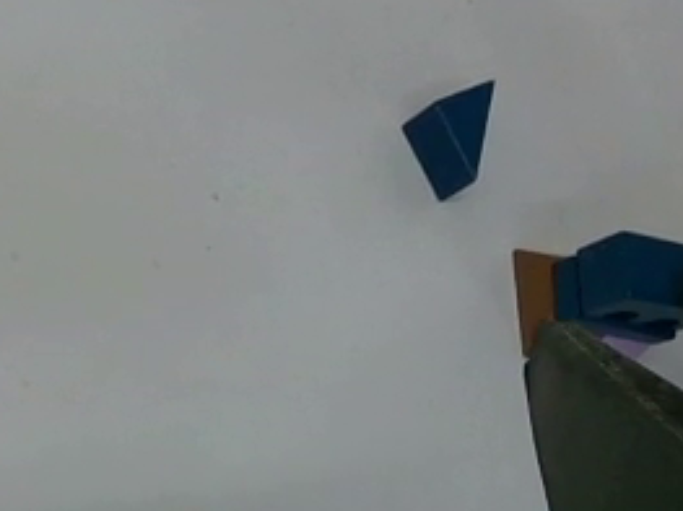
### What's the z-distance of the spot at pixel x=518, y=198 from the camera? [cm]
around 50.4 cm

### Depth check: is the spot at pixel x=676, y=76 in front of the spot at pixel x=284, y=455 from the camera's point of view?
nope

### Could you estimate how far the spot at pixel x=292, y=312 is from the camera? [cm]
around 42.4 cm

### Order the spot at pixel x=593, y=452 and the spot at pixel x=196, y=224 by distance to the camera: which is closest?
the spot at pixel x=593, y=452

